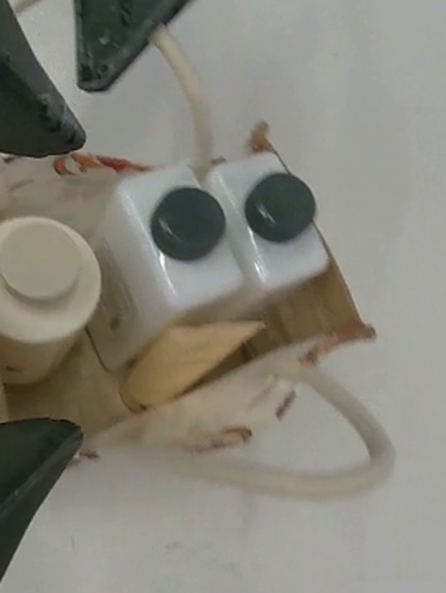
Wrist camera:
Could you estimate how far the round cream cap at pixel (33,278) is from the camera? 297 mm
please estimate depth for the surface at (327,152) 589 mm
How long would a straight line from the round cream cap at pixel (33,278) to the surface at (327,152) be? 365 mm
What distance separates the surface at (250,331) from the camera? 353 mm
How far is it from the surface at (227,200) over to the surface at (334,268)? 71 mm
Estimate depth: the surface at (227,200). 340 mm
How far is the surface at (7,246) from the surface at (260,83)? 361 mm
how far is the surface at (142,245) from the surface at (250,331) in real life 79 mm
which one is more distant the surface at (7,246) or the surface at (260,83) the surface at (260,83)
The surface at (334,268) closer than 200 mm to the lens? no
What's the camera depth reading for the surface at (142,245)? 317 mm
